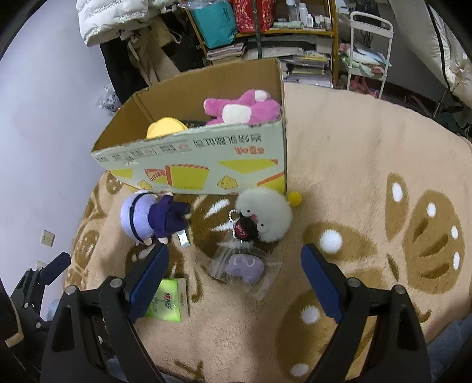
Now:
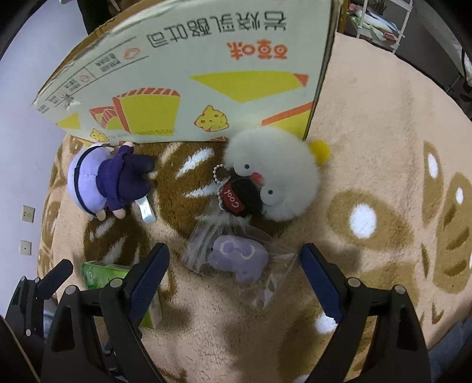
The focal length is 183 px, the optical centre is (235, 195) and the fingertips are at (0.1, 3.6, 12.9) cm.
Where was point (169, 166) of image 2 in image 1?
[199, 210]
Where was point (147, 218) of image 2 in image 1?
[184, 244]
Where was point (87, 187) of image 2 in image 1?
[140, 221]
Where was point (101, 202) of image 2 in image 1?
[149, 232]
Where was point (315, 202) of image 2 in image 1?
[291, 230]
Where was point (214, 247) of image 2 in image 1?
[229, 261]
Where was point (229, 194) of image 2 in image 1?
[238, 227]
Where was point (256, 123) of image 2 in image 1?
[253, 184]
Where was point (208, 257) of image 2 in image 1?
[225, 268]
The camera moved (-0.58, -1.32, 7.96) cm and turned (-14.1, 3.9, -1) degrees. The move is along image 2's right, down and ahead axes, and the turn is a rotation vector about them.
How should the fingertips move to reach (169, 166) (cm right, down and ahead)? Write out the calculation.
Match in image 1: (199, 210)
Lens distortion: too large to triangulate
Depth ≈ 15.0 cm
Right of the camera ≈ -5.7 cm
Down from the camera ≈ -2.6 cm
Offset = (right, down, depth) − fingertips = (-5.7, -2.6, 15.0) − (0.1, 3.6, 12.9) = (-5.8, -6.2, 2.1) cm
Would closing now pinch that exact spot? no
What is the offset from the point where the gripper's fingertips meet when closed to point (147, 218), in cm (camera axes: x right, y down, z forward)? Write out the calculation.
Match in image 1: (184, 244)
Lens distortion: too large to triangulate
Depth ≈ 13.9 cm
Right of the camera ≈ -7.3 cm
Down from the camera ≈ 1.9 cm
Offset = (right, down, depth) − fingertips = (-7.3, 1.9, 13.9) − (0.1, 3.6, 12.9) = (-7.4, -1.7, 1.0) cm
Would closing now pinch that exact spot? no
